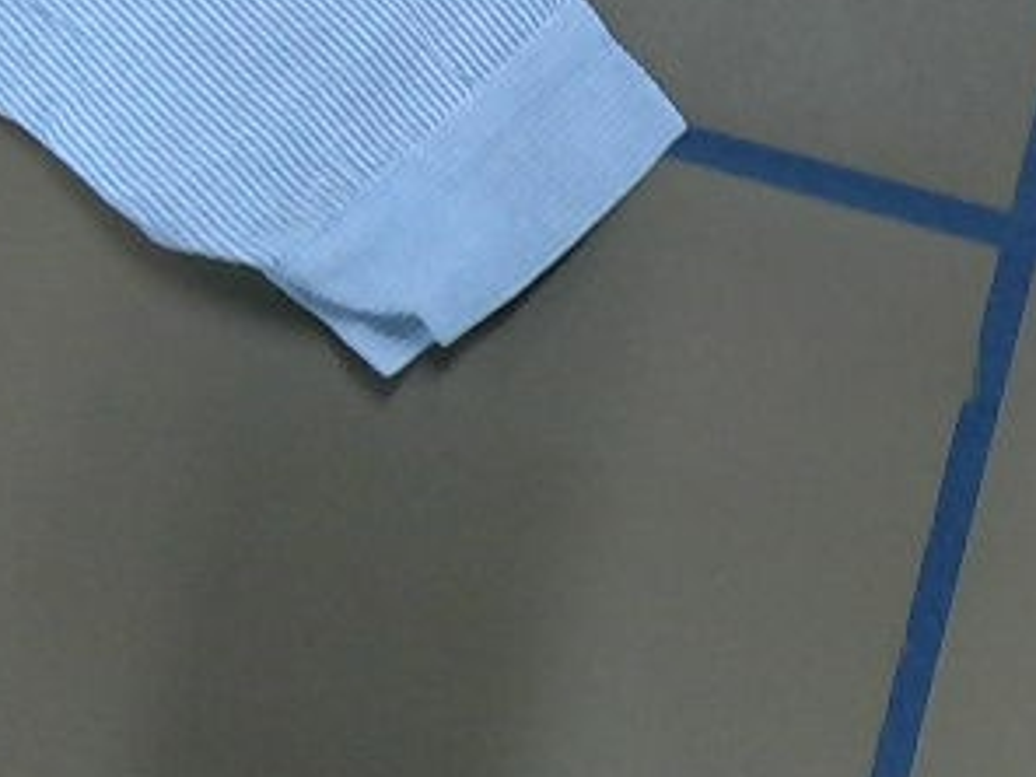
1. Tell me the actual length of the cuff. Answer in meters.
0.102
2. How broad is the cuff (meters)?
0.046
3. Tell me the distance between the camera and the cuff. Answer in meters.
0.414
